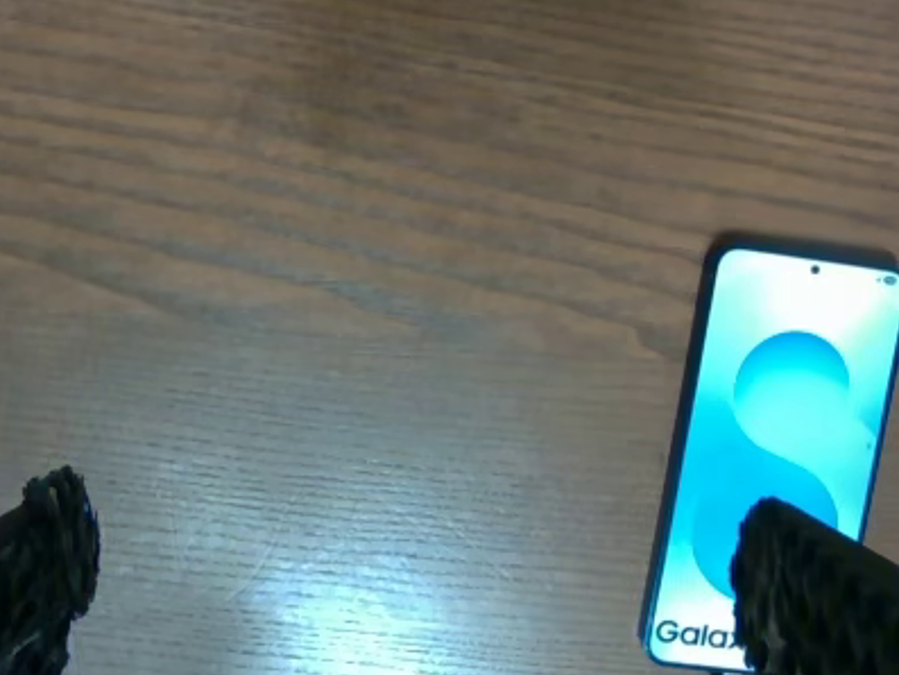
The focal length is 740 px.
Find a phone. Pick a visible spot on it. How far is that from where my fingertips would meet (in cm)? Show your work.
Where the fingertips would meet: pixel (408, 544), depth ≈ 9.5 cm
Phone: pixel (800, 325), depth ≈ 26.0 cm
Ahead = object depth − fingertip depth = 26.0 − 9.5 = 16.5 cm
Right of the fingertips ≈ 13.8 cm
Down from the fingertips ≈ -1.9 cm
Straight-line distance = √(ahead² + right² + down²) = √(16.5² + 13.8² + (-1.9)²) = 21.6 cm
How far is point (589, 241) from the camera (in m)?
0.261
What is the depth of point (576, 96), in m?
0.257
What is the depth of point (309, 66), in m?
0.249
